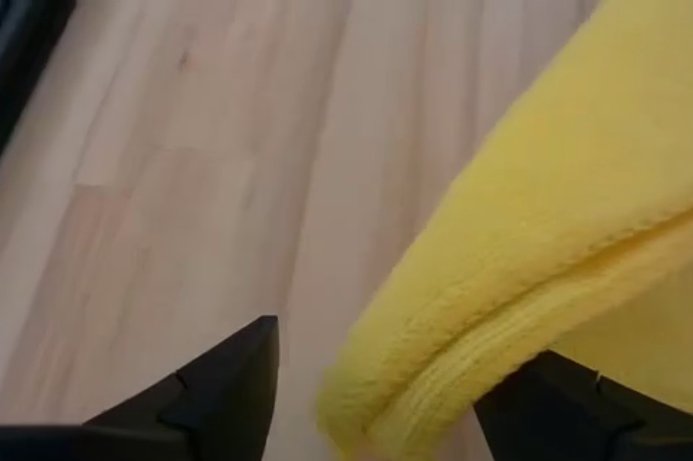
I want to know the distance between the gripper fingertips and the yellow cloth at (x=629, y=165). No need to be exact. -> My estimate: 6 cm.
